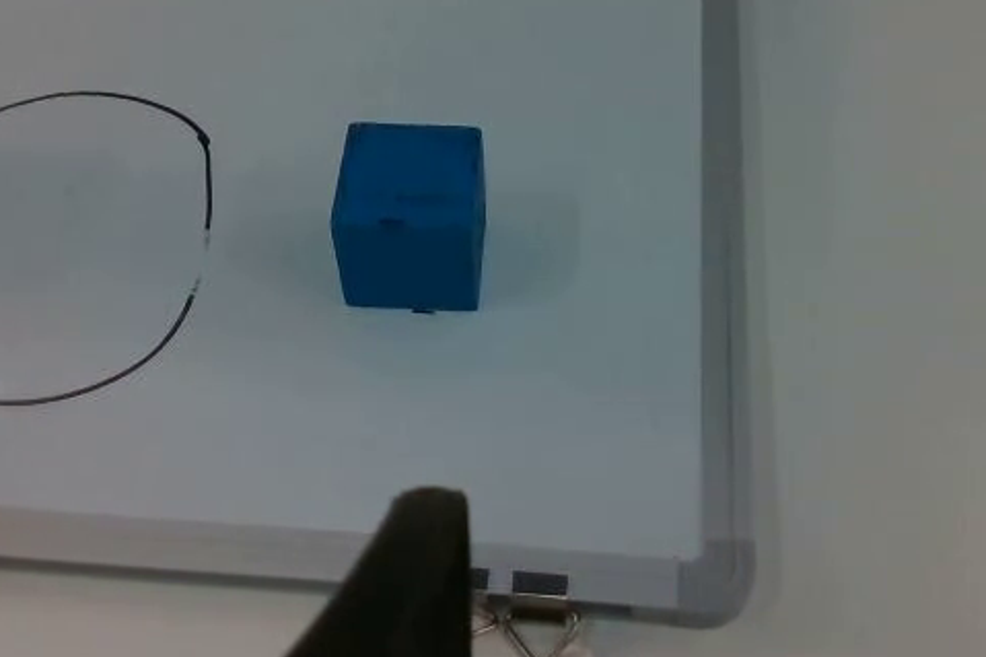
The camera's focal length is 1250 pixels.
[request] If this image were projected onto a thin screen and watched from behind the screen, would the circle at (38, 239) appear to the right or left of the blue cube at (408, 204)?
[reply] right
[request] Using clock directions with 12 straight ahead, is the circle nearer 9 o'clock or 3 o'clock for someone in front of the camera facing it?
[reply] 3 o'clock
